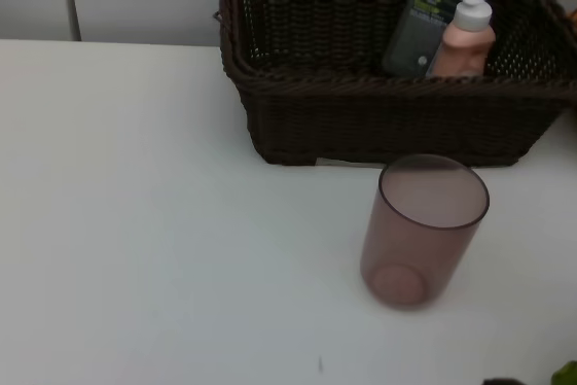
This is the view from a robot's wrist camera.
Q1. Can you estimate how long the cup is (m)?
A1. 0.107 m

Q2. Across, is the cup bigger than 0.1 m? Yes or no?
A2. no

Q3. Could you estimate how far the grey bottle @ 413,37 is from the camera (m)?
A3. 0.559 m

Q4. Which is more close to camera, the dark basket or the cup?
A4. the cup

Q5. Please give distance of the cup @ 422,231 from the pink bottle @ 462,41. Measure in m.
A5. 0.200 m

